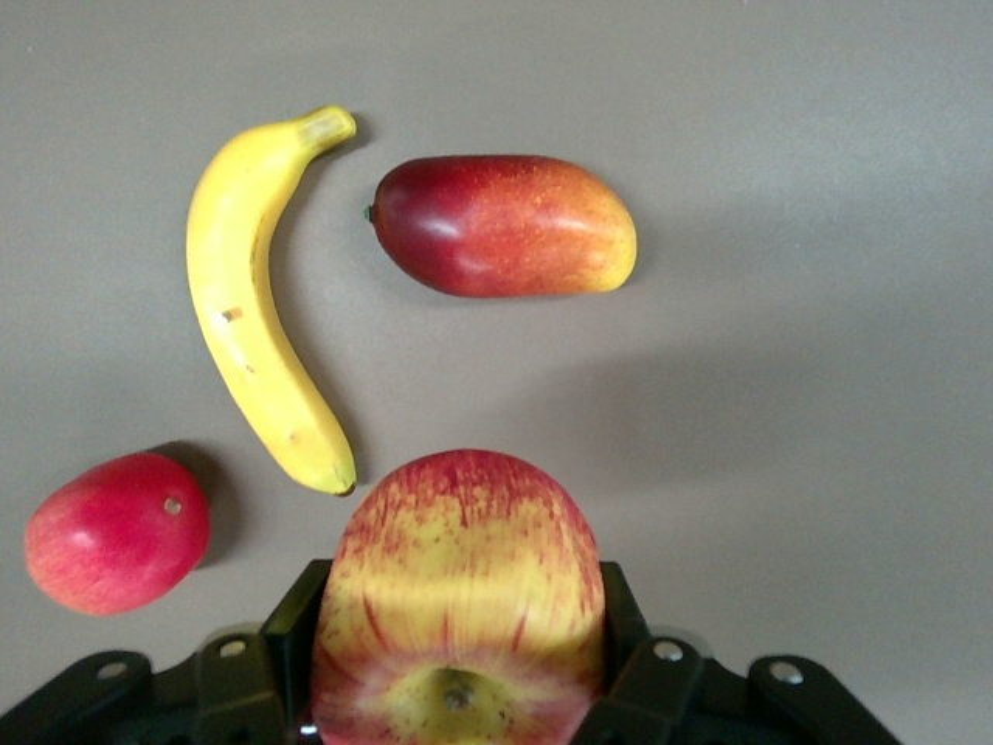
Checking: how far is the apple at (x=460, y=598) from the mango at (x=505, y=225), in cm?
~18 centimetres
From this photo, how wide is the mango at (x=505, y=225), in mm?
~61 millimetres
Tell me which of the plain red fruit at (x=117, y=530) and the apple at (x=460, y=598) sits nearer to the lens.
the apple
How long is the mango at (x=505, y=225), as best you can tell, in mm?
~117 millimetres
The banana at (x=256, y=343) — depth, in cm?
~29 centimetres
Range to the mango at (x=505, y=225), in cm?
~25 centimetres
